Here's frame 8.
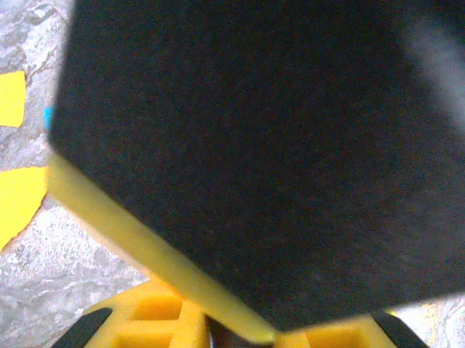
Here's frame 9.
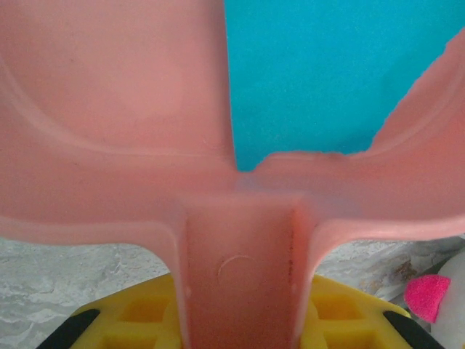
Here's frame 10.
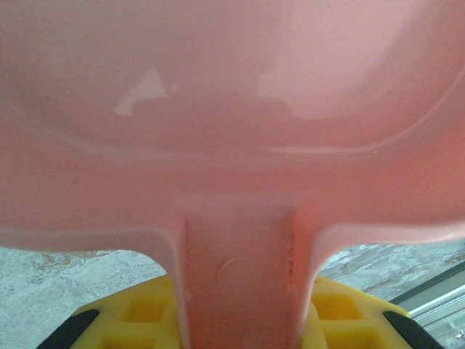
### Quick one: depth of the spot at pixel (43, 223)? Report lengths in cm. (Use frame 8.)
It's about 21.8 cm away.

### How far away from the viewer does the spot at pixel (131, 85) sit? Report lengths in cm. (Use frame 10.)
Its depth is about 7.2 cm.

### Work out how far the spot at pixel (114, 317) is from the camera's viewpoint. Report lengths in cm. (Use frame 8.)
I'd estimate 6.1 cm.

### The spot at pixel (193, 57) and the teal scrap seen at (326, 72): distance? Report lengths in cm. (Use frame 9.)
Looks like 3.4 cm.

